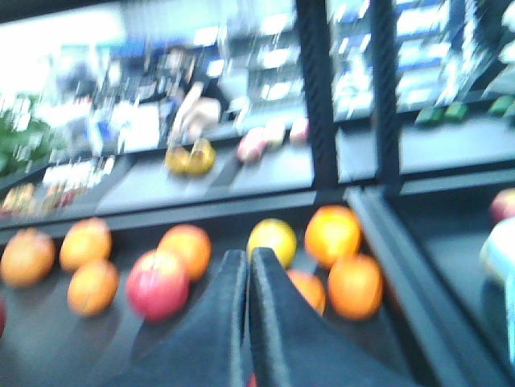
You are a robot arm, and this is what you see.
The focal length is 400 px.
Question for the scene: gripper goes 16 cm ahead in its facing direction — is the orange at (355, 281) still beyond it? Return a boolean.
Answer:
True
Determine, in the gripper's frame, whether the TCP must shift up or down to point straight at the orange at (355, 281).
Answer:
Shift down.
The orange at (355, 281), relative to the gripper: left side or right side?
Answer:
Pretty sure it's right.
